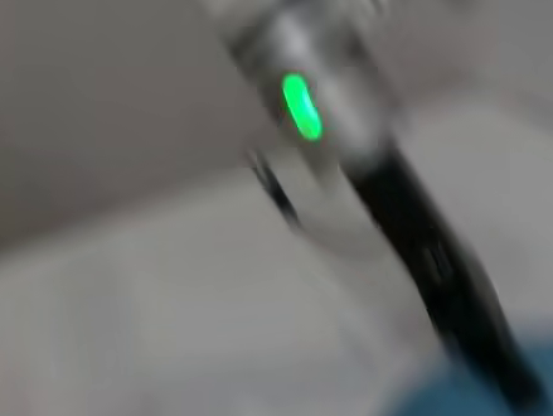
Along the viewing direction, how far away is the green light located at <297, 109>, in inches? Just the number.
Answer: 13.6
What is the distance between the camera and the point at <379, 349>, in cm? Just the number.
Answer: 54.2
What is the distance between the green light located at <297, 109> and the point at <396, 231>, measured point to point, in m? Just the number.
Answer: 0.076
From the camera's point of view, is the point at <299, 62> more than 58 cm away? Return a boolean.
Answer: False
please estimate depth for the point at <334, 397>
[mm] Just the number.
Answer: 510
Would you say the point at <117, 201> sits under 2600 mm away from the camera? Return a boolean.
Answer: True
